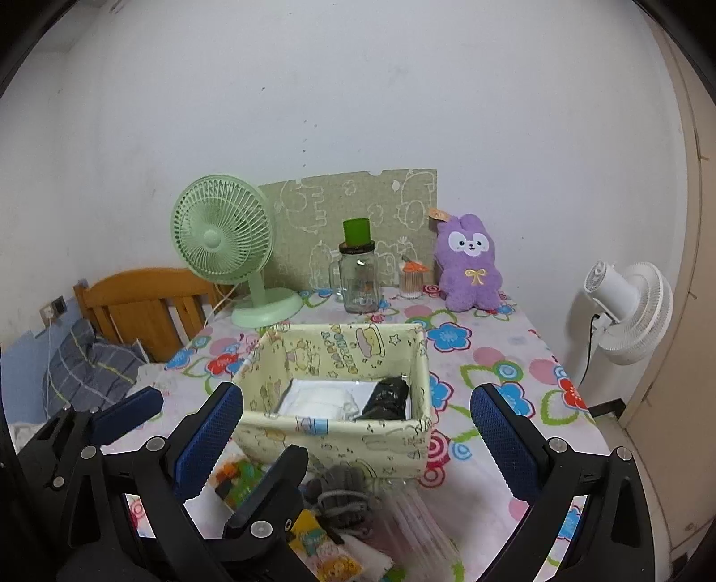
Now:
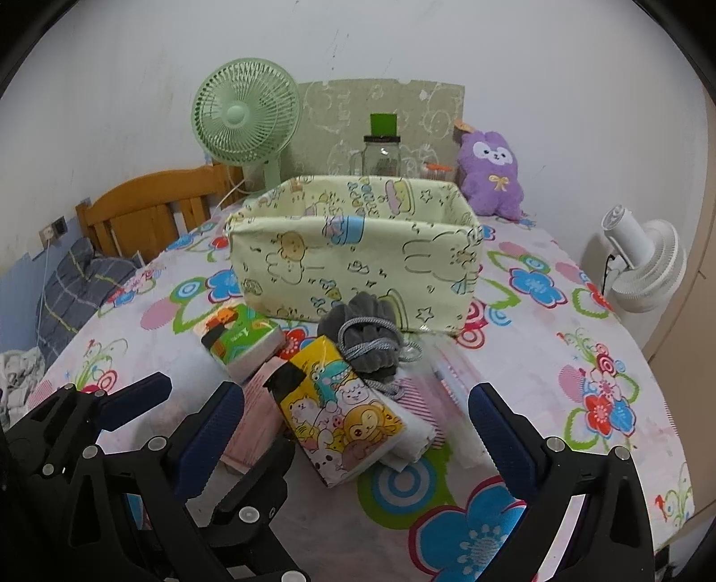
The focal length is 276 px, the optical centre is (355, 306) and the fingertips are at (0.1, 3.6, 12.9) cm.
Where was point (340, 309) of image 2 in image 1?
[317, 482]
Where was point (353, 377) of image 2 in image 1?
[327, 539]
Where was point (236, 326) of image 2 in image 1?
[241, 483]
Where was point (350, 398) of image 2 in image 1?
[326, 553]
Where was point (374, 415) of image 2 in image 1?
[342, 564]
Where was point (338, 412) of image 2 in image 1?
[318, 560]
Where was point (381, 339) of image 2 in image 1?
[350, 504]
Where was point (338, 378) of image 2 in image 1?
[317, 540]
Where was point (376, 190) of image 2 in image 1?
[348, 337]
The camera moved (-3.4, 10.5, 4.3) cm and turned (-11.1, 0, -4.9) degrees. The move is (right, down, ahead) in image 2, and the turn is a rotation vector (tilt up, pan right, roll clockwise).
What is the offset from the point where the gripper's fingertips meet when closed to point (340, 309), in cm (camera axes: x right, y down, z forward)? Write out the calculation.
Same point in image 1: (317, 482)
Lens distortion: too large to triangulate
Depth ≈ 18.5 cm
Right of the camera = (x - centre x) × depth / focal length = (340 - 355) × 18.5 / 276 = -1.0 cm
Down from the camera = (y - centre y) × depth / focal length = (309 - 306) × 18.5 / 276 = 0.2 cm
From the fingertips = (right, down, depth) - fingertips = (-1.0, 0.2, 18.5) - (0.1, 3.6, 12.9) = (-1.1, -3.4, 5.6) cm
Between the fingers? no
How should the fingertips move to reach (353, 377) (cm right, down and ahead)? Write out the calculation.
Same point in image 1: (327, 539)
Lens distortion: too large to triangulate
Depth ≈ 14.3 cm
Right of the camera = (x - centre x) × depth / focal length = (353 - 355) × 14.3 / 276 = -0.1 cm
Down from the camera = (y - centre y) × depth / focal length = (377 - 306) × 14.3 / 276 = 3.7 cm
From the fingertips = (right, down, depth) - fingertips = (-0.1, 3.7, 14.3) - (0.1, 3.6, 12.9) = (-0.2, 0.1, 1.4) cm
Between the fingers? maybe
